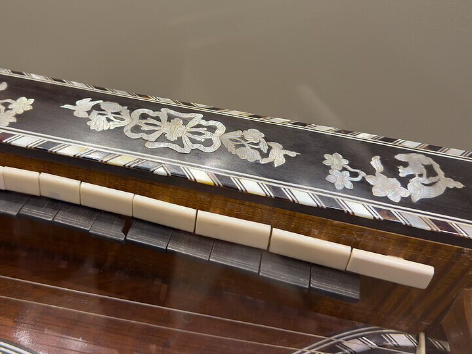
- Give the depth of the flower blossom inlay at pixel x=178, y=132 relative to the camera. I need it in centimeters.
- It's roughly 26.0 centimeters from the lens.
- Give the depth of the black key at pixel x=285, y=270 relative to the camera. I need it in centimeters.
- It's roughly 23.7 centimeters from the lens.
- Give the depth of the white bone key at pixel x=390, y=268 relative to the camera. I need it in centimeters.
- It's roughly 22.6 centimeters from the lens.
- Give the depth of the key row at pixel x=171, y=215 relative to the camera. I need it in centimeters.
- It's roughly 24.3 centimeters from the lens.
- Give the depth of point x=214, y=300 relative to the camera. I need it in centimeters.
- It's roughly 25.2 centimeters from the lens.
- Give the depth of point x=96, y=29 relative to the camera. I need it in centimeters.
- It's roughly 36.5 centimeters from the lens.
